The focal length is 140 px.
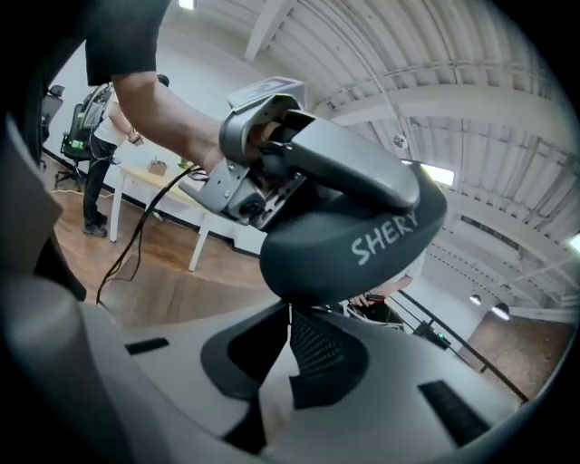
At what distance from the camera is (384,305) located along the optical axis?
700mm

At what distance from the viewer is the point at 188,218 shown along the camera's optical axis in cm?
177.3

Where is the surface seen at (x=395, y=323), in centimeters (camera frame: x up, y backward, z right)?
(-52.7, -56.3, 60.1)

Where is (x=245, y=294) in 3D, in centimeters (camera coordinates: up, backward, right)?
(-22.0, -43.0, -15.1)

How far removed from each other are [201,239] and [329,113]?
106.62 inches

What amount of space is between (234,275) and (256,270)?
471 mm

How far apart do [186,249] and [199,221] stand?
0.550 metres

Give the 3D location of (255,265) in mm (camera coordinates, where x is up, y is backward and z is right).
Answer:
(-609, -2222, -577)

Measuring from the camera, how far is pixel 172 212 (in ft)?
5.480

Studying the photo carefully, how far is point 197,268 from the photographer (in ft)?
4.544

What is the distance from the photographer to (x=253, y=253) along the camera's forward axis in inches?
97.97

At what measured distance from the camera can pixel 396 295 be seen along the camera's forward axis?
2158 millimetres

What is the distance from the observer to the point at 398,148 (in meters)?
1.792

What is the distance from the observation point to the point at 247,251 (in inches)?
95.54

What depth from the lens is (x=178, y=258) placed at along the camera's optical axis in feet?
4.094
